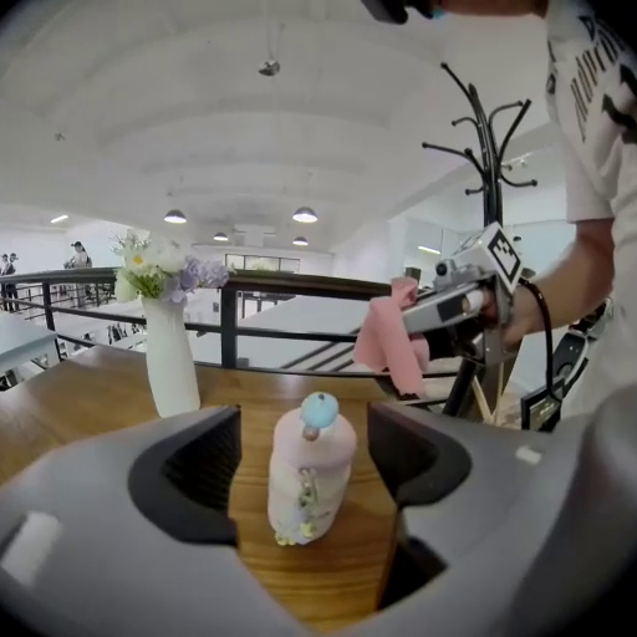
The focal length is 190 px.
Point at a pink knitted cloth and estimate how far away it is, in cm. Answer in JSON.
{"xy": [385, 346], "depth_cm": 18.1}
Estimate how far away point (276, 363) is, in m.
2.323
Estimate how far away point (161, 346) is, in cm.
26.4
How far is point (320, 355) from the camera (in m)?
2.326
